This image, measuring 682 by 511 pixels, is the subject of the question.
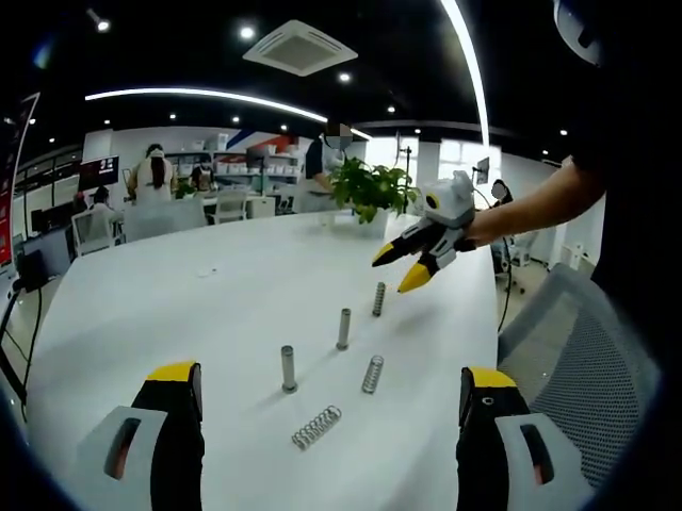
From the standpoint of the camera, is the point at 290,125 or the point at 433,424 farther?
the point at 290,125

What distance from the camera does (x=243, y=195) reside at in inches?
112.33

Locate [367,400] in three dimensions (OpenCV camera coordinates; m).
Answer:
(0.031, 0.141, 0.202)

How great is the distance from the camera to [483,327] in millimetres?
327

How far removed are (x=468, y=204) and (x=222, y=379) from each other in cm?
39.3

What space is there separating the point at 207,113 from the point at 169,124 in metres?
0.918

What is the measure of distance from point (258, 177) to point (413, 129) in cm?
396.3

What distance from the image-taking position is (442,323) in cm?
34.5

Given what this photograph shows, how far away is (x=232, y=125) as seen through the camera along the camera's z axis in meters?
4.165

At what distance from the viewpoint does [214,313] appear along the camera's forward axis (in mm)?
326

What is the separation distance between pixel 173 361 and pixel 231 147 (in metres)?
5.597

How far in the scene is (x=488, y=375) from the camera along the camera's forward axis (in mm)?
83

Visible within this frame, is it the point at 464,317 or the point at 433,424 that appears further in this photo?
the point at 464,317

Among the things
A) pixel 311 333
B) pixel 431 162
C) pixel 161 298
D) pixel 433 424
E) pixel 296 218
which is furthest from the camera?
pixel 431 162

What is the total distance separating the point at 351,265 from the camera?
1.931 ft

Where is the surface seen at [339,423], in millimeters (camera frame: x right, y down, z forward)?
(2, 148, 174)

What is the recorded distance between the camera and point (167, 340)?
0.243 meters
